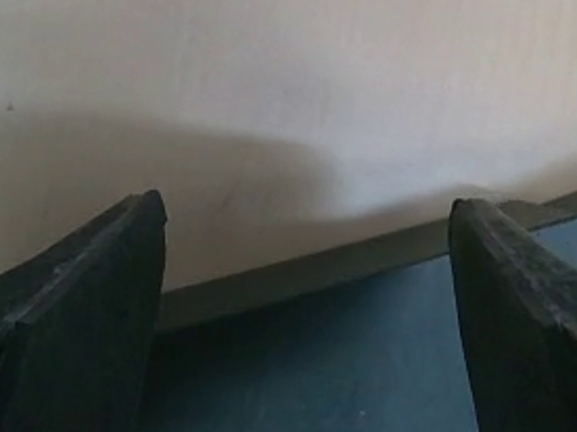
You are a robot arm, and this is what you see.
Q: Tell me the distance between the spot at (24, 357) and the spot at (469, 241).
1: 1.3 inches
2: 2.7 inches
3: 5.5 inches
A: 2: 2.7 inches
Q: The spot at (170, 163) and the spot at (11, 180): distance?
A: 1.2 inches
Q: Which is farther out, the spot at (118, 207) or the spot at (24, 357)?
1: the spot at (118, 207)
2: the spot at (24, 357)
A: 1: the spot at (118, 207)
